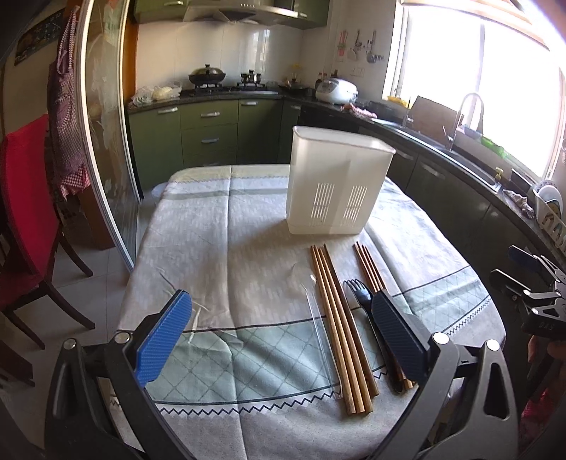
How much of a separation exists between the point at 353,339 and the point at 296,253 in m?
0.148

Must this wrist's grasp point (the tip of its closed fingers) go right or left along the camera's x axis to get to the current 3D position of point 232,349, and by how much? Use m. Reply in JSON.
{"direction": "left", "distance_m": 0.051}

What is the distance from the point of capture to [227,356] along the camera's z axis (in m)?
0.193

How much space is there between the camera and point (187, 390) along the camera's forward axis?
0.512ft

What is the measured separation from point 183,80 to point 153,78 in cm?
30.7

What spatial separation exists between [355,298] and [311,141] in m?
0.206

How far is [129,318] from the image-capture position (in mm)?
201

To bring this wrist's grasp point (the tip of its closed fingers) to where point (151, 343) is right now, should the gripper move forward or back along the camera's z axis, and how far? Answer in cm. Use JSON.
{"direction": "back", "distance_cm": 6.5}

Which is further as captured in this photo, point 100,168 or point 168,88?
point 168,88

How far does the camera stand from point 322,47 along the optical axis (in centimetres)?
157.7

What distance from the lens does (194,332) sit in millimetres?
207

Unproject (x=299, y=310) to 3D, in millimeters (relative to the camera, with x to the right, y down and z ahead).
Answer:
(21, 93, 246)

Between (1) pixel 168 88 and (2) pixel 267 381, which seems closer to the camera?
(2) pixel 267 381

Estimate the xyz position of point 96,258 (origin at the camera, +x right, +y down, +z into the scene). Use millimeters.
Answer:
(-1234, 179, 1054)

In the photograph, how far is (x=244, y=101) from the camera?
149.4 cm

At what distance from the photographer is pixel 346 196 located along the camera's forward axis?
30.6cm

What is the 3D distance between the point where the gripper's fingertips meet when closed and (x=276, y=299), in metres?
0.134

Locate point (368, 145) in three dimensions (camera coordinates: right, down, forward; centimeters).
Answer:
(13.9, -13.8, 30.8)

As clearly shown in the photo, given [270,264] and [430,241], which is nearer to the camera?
[270,264]

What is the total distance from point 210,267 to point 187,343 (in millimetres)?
111

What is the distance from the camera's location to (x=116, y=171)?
924 millimetres

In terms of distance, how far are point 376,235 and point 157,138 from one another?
1645mm

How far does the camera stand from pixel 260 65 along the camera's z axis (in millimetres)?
1763

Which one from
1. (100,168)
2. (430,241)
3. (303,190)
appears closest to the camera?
(303,190)

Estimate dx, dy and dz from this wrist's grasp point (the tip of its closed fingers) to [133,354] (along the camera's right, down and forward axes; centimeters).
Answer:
(-5.4, 1.0, -7.4)

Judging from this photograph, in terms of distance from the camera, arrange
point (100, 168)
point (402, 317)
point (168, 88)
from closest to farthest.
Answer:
1. point (402, 317)
2. point (100, 168)
3. point (168, 88)

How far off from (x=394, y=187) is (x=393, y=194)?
0.052m
